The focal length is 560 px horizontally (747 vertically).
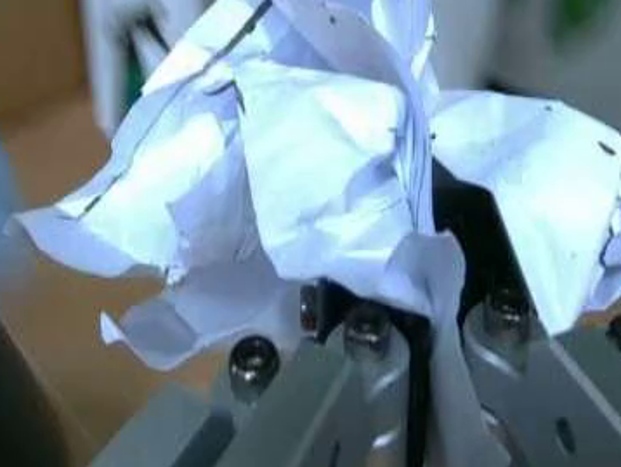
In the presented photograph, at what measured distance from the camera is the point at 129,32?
945 millimetres

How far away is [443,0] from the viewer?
0.702m

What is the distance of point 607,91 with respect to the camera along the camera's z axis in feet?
3.202

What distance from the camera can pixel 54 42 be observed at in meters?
1.119

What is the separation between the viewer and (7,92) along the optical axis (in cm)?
108.8

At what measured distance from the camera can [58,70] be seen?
114.8cm

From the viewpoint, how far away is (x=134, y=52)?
37.09 inches

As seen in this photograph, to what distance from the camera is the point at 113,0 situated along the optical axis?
948mm

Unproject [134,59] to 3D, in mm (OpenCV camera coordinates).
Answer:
(-293, -218, 941)

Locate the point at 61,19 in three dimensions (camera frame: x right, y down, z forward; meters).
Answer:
(-0.493, -0.318, 1.116)

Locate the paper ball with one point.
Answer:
(326, 134)
